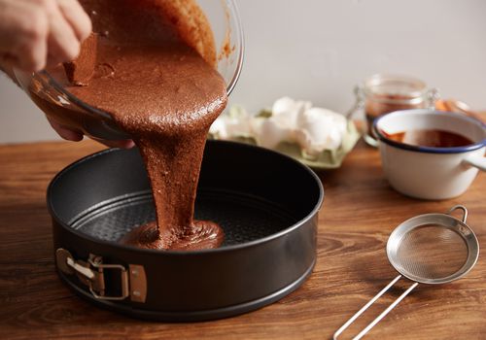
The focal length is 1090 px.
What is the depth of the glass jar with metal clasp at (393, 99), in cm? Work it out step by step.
Opposite edges: (362, 138), (435, 89)
Physical span ≈ 9.2 cm
Apparent span = √((435 - 362)² + (138 - 89)²) = 88 px
Depth = focal length · physical span / apparent span = 1090 · 9.2 / 88 = 114.0 cm
